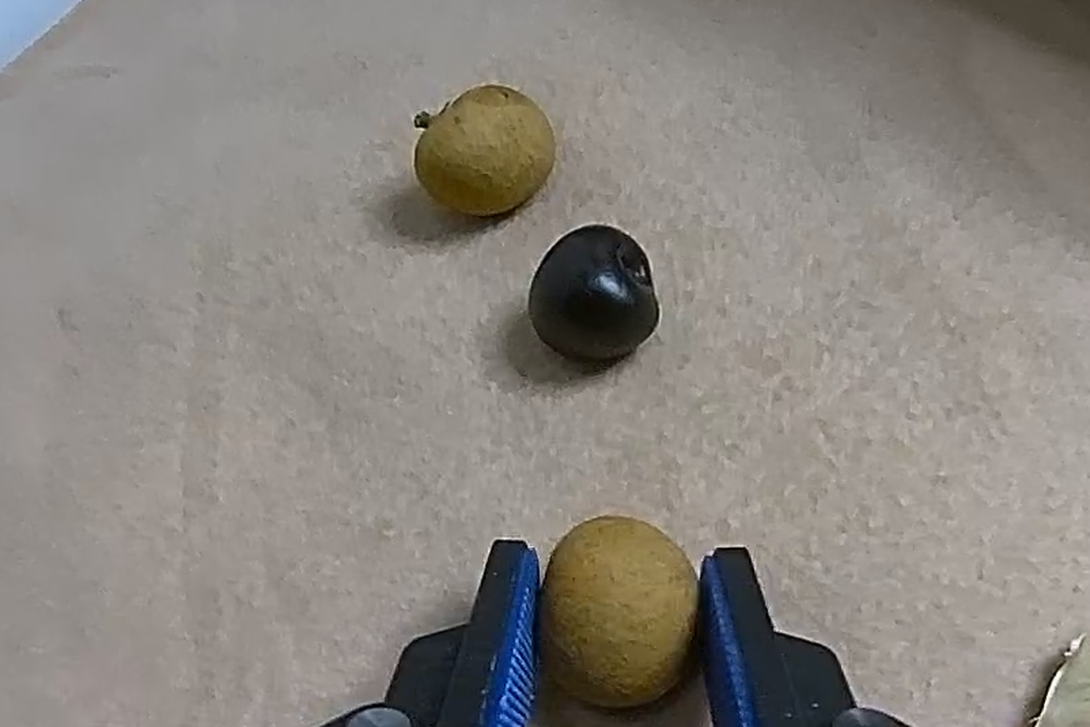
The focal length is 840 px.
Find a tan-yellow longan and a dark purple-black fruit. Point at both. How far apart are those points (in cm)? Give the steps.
Tan-yellow longan: pixel (619, 628), depth ≈ 10.7 cm
Dark purple-black fruit: pixel (591, 290), depth ≈ 14.3 cm
Offset in the image plane ≈ 4.8 cm
Depth offset = 14.3 - 10.7 = 3.6 cm
Straight-line distance = √(offset in the image plane² + depth offset²) = √(4.8² + 3.6²) = 6.0 cm
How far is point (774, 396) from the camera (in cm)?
14.5
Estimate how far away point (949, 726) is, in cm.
11.0
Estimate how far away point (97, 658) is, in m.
0.13
